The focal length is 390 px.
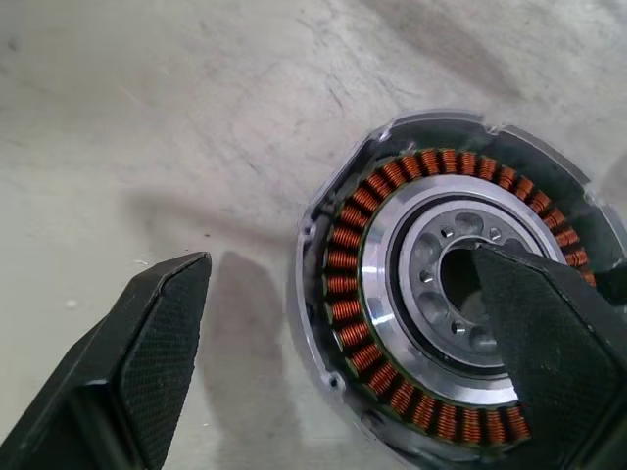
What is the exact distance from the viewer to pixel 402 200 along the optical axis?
108mm

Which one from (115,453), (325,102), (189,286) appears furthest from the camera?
(325,102)

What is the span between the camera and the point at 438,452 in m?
0.087

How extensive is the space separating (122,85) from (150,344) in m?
0.085

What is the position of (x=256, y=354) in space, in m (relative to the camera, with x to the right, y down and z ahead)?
(-0.013, 0.030, 0.098)

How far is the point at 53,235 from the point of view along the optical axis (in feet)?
0.316

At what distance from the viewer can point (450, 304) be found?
0.095m

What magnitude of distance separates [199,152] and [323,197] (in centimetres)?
3.9

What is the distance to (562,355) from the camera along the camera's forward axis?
65 millimetres

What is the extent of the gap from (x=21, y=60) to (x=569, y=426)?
0.155m

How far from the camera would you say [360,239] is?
108mm

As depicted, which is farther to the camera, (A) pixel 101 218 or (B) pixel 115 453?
(A) pixel 101 218

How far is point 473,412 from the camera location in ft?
0.290

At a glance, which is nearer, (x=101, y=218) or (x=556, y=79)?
(x=101, y=218)

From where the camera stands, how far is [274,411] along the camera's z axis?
95 millimetres

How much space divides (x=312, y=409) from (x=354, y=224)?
0.049 metres

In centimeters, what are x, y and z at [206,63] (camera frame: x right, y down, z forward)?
(-3.2, -5.5, 12.3)

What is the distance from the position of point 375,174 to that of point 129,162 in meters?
0.069

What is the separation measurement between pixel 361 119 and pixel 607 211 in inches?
3.02

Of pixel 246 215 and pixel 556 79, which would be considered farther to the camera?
pixel 556 79

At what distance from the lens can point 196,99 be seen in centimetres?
11.8

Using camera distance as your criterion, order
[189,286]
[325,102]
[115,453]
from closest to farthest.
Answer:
1. [115,453]
2. [189,286]
3. [325,102]

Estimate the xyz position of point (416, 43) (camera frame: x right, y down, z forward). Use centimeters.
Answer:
(4.0, -7.0, 14.0)
